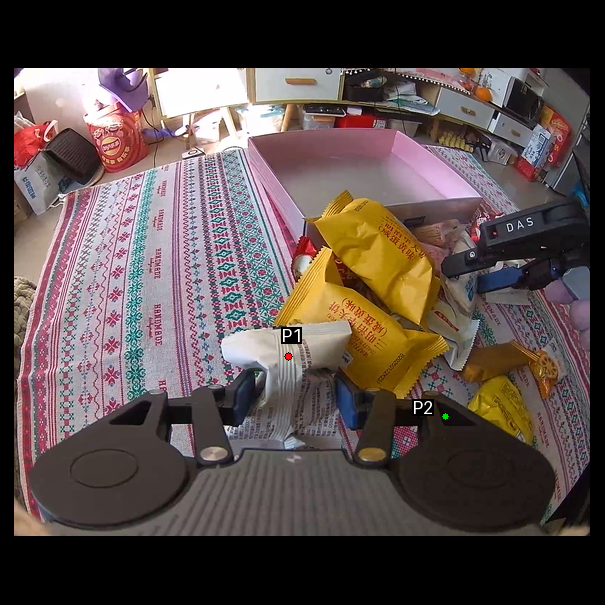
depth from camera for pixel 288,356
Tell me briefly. The z-distance from the camera to pixel 288,356 is 13.1 centimeters.
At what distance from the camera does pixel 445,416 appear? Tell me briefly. Pixel 445,416 is at a depth of 8.1 centimeters.
